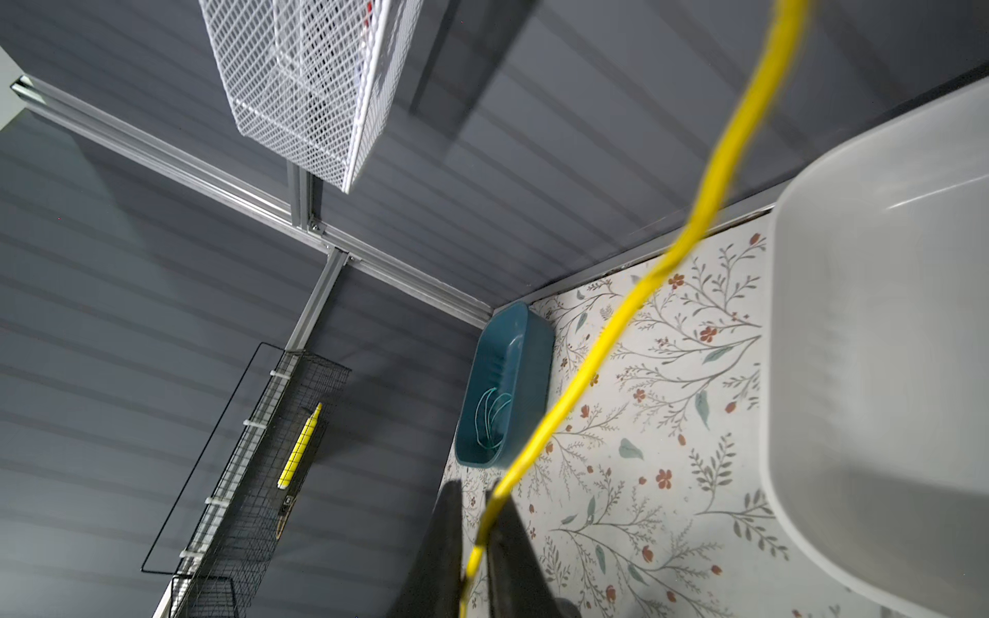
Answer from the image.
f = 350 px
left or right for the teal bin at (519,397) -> That's right.
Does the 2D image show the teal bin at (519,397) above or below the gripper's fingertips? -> The teal bin at (519,397) appears above the gripper's fingertips in the 2D image.
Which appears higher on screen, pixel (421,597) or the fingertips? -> In the image, the fingertips appear higher than pixel (421,597).
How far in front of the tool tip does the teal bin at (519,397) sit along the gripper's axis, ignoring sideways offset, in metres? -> 0.307 metres from the fingertips.
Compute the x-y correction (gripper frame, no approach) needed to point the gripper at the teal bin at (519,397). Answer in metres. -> It's 0.064 metres to the right and 0.237 metres down.
